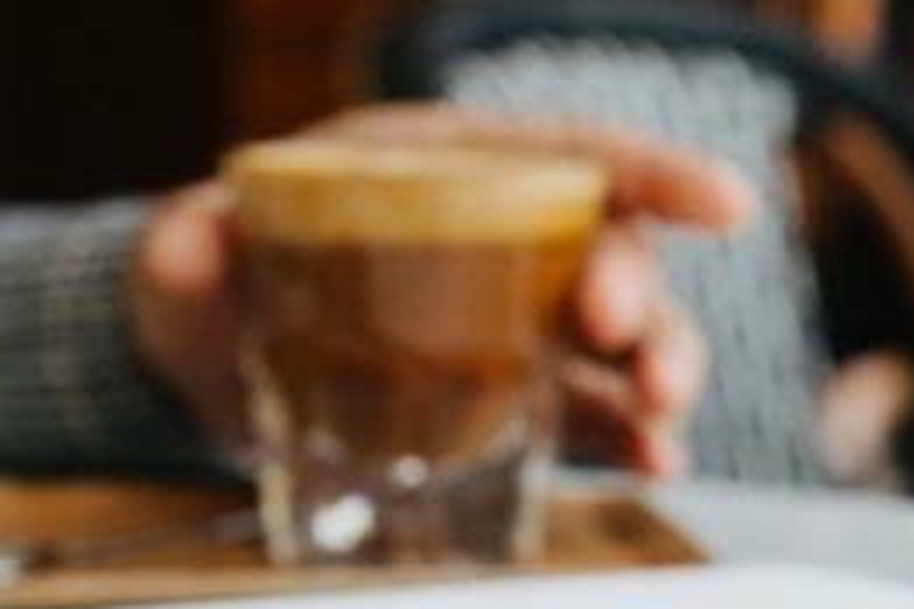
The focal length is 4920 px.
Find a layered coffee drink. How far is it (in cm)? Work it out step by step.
Location: (407, 344)
Opposite edges: (393, 561), (418, 148)
Size in the image = √((418 − 393)² + (561 − 148)²) = 414 px
Physical size ≈ 9.2 cm
Depth = focal length × physical size / size in the image = 4920 × 9.2 / 414 = 109.3 cm
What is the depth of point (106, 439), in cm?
129.5
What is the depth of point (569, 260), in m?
1.107
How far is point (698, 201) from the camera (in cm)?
113.9
